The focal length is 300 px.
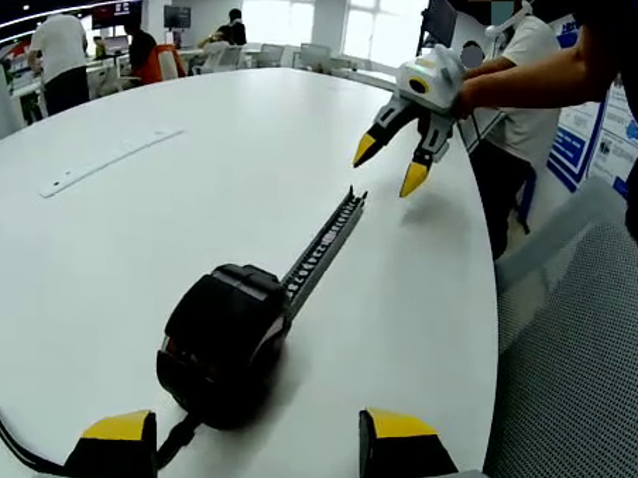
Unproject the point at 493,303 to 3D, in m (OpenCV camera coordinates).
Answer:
(0.199, 0.066, 0.292)

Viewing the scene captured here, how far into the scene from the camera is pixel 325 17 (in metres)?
4.230

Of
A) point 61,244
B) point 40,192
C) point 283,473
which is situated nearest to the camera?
point 283,473

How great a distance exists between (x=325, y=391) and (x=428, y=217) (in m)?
0.293

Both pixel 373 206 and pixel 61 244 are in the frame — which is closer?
pixel 61 244

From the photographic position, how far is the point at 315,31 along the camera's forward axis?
174.47 inches

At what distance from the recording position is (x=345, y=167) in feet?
1.578

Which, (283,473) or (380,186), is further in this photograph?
(380,186)

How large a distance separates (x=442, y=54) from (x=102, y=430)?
43.5 centimetres

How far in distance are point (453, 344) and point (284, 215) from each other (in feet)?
0.750

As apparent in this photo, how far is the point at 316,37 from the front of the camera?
448.9 centimetres

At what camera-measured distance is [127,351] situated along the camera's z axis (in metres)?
0.178

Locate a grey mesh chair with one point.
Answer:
(600, 375)

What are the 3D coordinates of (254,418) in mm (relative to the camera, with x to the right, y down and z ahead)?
(-39, 115, 166)

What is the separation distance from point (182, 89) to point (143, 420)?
1.058 meters

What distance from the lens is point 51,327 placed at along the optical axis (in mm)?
170

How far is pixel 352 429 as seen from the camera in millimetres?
171

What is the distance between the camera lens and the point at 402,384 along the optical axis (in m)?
0.204
